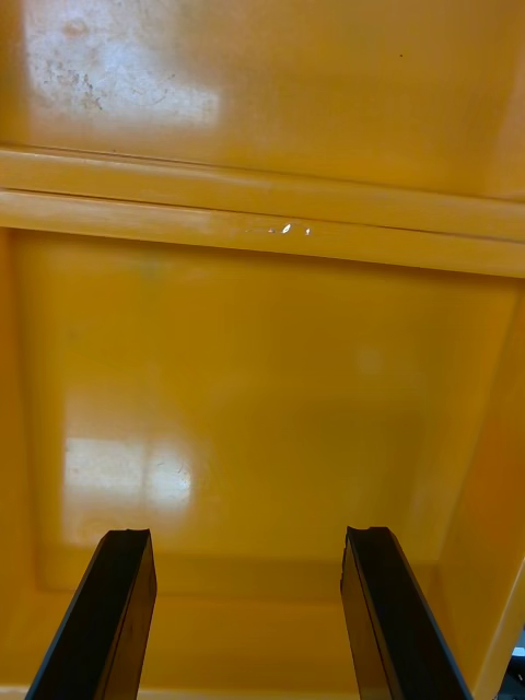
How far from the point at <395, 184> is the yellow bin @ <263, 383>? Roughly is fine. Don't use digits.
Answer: one hundred thirty-nine millimetres
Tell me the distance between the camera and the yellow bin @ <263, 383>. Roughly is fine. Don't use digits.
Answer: two hundred seventy-one millimetres
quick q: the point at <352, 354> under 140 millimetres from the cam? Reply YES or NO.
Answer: NO
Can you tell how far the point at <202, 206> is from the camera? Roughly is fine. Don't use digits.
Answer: one hundred seventy-six millimetres
